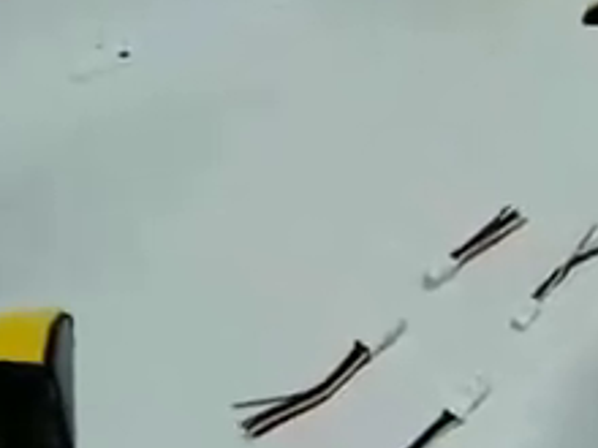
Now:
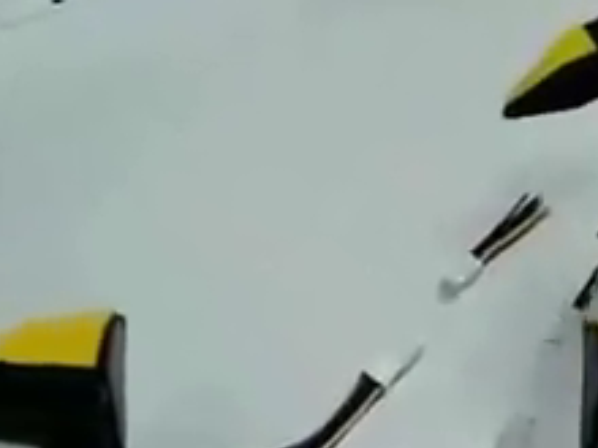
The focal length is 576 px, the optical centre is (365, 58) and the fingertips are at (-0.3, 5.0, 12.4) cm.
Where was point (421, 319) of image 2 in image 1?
[408, 302]
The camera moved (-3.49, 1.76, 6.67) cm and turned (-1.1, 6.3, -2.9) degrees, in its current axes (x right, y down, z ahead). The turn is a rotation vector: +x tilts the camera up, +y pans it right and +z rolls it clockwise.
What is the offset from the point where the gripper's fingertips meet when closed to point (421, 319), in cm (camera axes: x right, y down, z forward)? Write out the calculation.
In image 1: (408, 302)
Lens distortion: large, but it mostly cancels out here
Without the rotation = (408, 302) rotated by (1.1, -6.3, 2.9) degrees = (333, 289)
Shift in x = 333 - 421 = -88 px
Pixels from centre = 333 - 365 = -32 px
Depth = (focal length · move right - pixels from centre · move ahead) / shift = (576 · (-3.49) - (-32) · 6.67) / (-88) = (-2010.24 - (-213.44)) / (-88) = -1796.8 / (-88) = 20.4 cm
Right of the camera ≈ 2.2 cm
Down from the camera ≈ 10.1 cm
Offset = (right, down, depth) - fingertips = (2.2, 10.1, 20.4) - (-0.3, 5.0, 12.4) = (2.5, 5.1, 8.0) cm
Would the fingertips close on that exact spot? no
